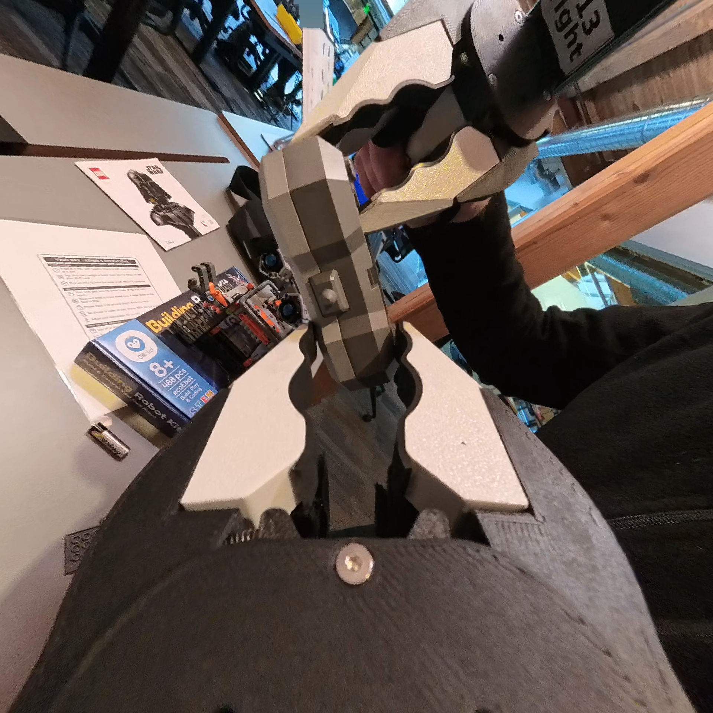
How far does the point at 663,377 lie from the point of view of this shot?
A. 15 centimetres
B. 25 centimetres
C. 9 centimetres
B

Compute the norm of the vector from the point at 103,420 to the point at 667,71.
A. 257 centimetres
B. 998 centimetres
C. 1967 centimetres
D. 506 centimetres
D

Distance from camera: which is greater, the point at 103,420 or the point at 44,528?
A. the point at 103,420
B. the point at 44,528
A

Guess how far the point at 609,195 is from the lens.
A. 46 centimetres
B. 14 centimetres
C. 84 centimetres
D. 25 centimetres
C

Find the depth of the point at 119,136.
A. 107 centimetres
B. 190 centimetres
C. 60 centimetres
C

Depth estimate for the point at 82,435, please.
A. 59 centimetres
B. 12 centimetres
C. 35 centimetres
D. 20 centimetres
C

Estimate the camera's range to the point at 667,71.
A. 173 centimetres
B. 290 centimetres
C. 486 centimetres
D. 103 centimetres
B

